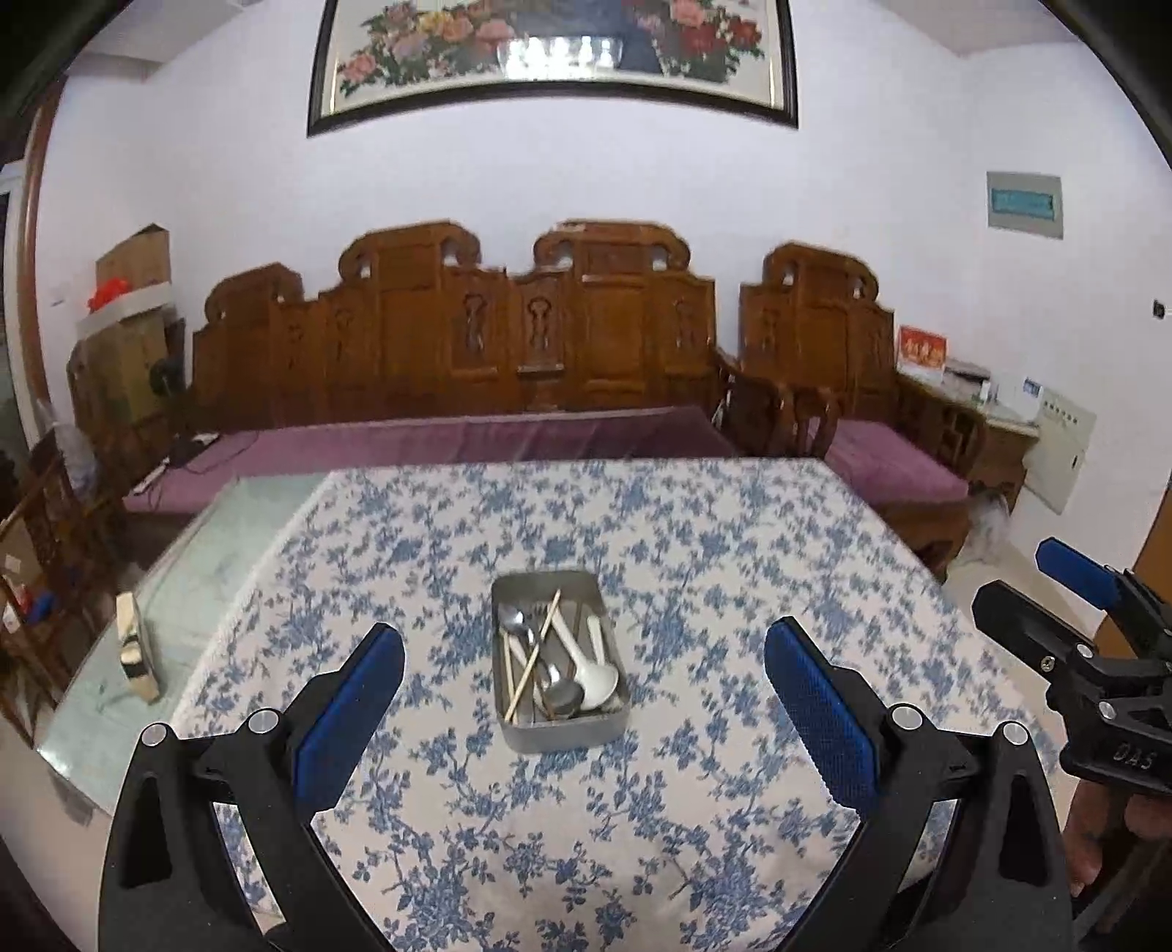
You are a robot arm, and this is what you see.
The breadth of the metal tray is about 135 mm.
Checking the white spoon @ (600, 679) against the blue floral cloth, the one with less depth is the blue floral cloth.
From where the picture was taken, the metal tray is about 352 mm away.
